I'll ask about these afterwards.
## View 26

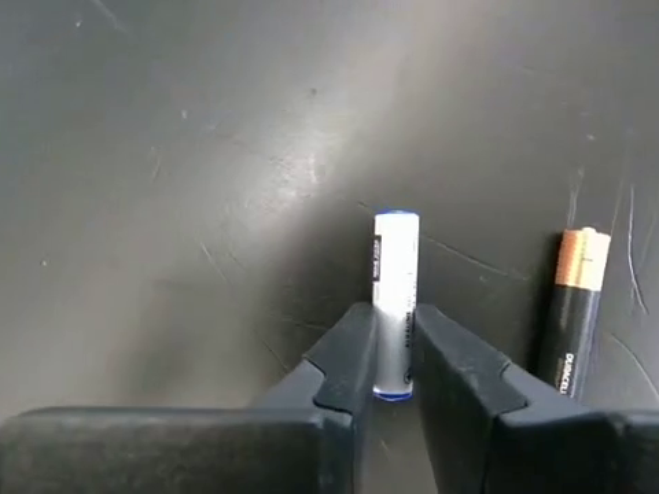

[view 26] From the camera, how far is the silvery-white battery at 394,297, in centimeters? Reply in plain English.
Looking through the camera, the silvery-white battery at 394,297 is about 9.7 centimeters away.
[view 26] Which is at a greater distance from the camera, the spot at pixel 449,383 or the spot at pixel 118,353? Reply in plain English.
Of the pair the spot at pixel 449,383 and the spot at pixel 118,353, the one farther out is the spot at pixel 118,353.
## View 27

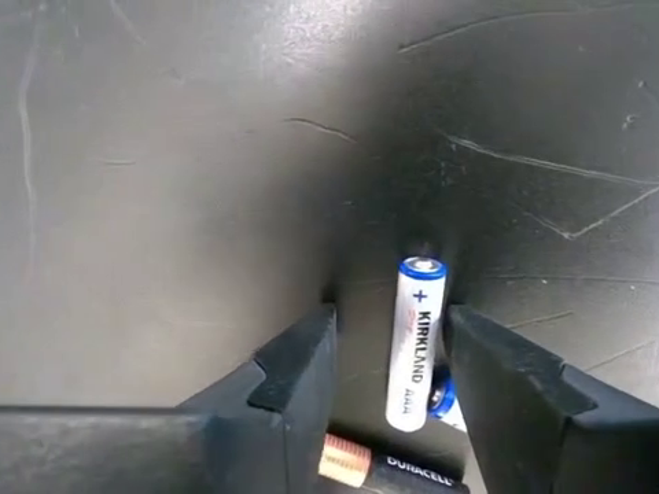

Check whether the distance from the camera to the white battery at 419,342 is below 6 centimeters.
Nope
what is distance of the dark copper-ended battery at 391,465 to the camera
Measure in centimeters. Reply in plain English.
The range from the camera to the dark copper-ended battery at 391,465 is 11.7 centimeters.
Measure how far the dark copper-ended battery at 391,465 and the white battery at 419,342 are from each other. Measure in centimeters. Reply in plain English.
The segment joining the dark copper-ended battery at 391,465 and the white battery at 419,342 has a length of 4.0 centimeters.
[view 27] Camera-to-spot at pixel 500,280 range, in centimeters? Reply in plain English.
In camera coordinates, the spot at pixel 500,280 has a depth of 9.7 centimeters.
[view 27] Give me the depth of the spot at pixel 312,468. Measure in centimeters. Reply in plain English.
The spot at pixel 312,468 sits 8.0 centimeters from the camera.
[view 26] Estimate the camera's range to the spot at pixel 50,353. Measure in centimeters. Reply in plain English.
The image puts the spot at pixel 50,353 at a depth of 10.5 centimeters.
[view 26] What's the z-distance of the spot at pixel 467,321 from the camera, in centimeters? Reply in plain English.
The camera is separated from the spot at pixel 467,321 by 10.2 centimeters.
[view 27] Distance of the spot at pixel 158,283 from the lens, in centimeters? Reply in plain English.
The distance between the lens and the spot at pixel 158,283 is 11.0 centimeters.
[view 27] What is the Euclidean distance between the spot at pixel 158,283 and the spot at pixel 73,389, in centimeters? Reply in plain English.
Straight-line distance, the spot at pixel 158,283 to the spot at pixel 73,389: 4.8 centimeters.
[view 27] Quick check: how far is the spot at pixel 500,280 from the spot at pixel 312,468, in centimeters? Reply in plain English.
The real-world distance between the spot at pixel 500,280 and the spot at pixel 312,468 is approximately 5.5 centimeters.
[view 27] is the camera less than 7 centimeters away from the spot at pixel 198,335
Nope
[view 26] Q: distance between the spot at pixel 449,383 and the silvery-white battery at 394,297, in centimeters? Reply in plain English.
Straight-line distance, the spot at pixel 449,383 to the silvery-white battery at 394,297: 2.6 centimeters.
